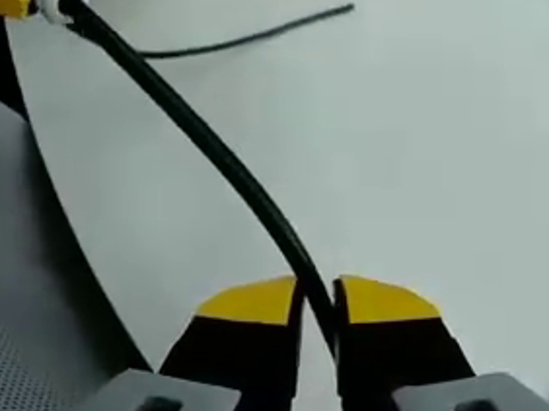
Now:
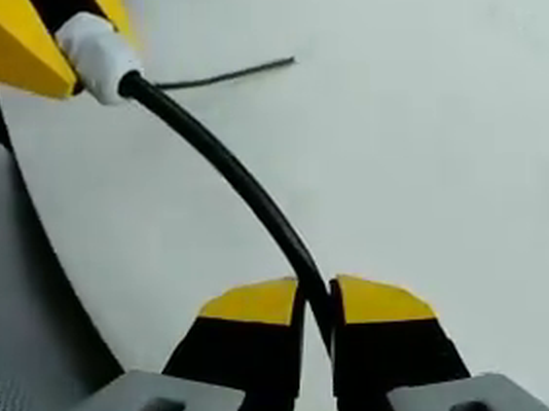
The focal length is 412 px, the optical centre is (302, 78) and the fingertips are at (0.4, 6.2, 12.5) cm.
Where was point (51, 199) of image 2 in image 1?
[66, 171]
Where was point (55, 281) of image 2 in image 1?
[70, 254]
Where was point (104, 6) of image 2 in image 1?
out of view
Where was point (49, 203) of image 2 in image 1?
[63, 172]
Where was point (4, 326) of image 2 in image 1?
[20, 299]
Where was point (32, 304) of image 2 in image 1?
[46, 276]
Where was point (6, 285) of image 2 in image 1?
[21, 257]
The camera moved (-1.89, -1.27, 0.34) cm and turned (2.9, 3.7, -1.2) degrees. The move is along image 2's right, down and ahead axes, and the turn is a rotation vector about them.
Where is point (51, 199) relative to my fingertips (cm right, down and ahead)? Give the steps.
Same point in image 1: (66, 171)
Lens distortion: too large to triangulate
Depth by eye ~ 27.7 cm
Right of the camera ~ -20.2 cm
Down from the camera ~ 9.7 cm
Offset = (right, down, depth) - fingertips = (-20.2, 9.7, 27.7) - (0.4, 6.2, 12.5) = (-20.6, 3.5, 15.2) cm
Between the fingers? no
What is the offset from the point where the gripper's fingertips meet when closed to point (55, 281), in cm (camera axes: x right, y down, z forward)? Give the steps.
Same point in image 1: (70, 254)
Lens distortion: too large to triangulate
Depth by eye ~ 23.3 cm
Right of the camera ~ -17.9 cm
Down from the camera ~ 14.7 cm
Offset = (right, down, depth) - fingertips = (-17.9, 14.7, 23.3) - (0.4, 6.2, 12.5) = (-18.3, 8.5, 10.8) cm
Between the fingers? no
